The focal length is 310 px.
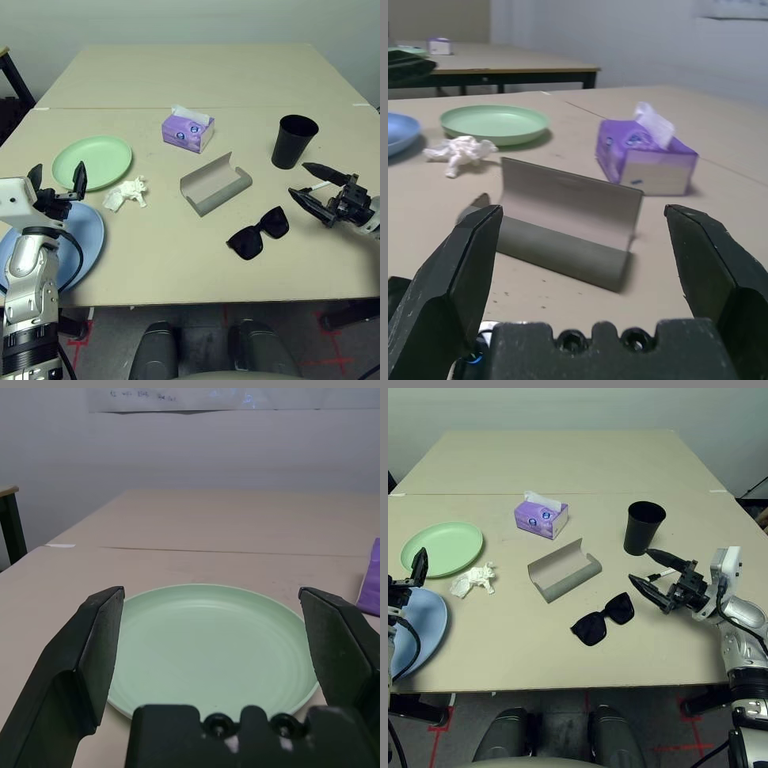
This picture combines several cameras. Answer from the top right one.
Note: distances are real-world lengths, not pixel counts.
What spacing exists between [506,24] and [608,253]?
2590 mm

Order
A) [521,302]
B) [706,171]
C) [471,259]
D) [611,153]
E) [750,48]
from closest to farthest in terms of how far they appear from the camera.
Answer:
[471,259]
[521,302]
[611,153]
[706,171]
[750,48]

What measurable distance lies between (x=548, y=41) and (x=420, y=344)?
2.596 m

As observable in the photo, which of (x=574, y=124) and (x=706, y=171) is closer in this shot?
(x=706, y=171)

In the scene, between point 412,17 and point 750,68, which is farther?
point 412,17

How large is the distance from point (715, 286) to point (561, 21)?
8.096ft

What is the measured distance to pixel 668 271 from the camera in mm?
285

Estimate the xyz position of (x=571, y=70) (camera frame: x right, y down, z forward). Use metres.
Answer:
(-0.028, -0.563, 1.471)

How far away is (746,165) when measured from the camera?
0.558 metres

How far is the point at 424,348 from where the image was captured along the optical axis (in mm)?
70

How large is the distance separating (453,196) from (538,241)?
0.137 metres

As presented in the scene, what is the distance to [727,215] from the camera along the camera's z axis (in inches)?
15.33

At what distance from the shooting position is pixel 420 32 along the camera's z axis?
209.0cm

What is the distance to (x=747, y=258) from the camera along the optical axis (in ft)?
0.293

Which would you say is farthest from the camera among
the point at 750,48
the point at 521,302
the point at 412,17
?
the point at 412,17

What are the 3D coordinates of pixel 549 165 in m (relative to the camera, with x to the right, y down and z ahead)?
(-0.041, -0.037, 0.455)

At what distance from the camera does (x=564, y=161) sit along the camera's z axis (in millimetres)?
470

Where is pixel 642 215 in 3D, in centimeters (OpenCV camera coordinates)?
(7.3, 2.9, 36.4)

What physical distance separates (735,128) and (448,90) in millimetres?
1081

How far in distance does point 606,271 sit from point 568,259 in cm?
3.1

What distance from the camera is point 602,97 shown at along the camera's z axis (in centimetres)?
93.1

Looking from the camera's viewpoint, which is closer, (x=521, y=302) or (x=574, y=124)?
(x=521, y=302)

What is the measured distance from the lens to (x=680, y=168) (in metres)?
0.396
